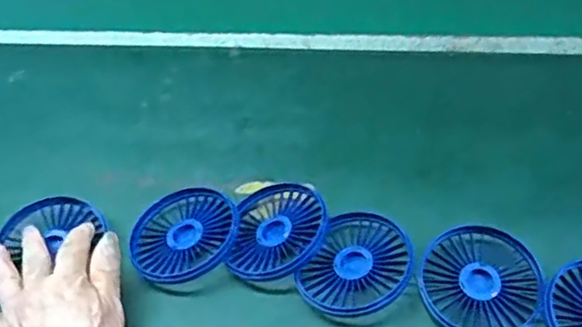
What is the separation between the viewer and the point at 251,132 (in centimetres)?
54.6

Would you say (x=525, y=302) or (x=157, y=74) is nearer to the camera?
(x=525, y=302)

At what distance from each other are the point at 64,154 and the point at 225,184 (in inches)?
6.55

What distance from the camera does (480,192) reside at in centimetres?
47.8

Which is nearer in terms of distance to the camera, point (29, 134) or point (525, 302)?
point (525, 302)

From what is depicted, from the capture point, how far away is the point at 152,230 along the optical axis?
47.3cm

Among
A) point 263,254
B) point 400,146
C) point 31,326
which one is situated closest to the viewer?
point 31,326

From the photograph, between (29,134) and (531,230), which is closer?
(531,230)

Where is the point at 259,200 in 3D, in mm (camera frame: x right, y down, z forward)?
(-25, 32, 487)

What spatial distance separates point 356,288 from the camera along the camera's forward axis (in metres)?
0.41

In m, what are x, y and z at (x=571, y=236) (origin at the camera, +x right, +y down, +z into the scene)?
(0.220, 0.057, 0.442)

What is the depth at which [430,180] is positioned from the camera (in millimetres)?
493

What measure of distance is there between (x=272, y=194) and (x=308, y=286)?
0.09 meters

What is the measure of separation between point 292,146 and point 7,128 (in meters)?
0.29

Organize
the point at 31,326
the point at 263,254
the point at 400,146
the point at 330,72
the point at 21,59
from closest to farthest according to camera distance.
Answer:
the point at 31,326, the point at 263,254, the point at 400,146, the point at 330,72, the point at 21,59

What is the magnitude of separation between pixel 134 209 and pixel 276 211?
126 mm

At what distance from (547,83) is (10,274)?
478 mm

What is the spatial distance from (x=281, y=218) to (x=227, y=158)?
0.10m

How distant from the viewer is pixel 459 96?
21.14 inches

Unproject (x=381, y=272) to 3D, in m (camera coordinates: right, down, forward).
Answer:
(0.066, 0.079, 0.416)

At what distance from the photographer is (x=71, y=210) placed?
0.50 metres

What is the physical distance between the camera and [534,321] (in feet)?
1.27

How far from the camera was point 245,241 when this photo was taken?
0.46 meters
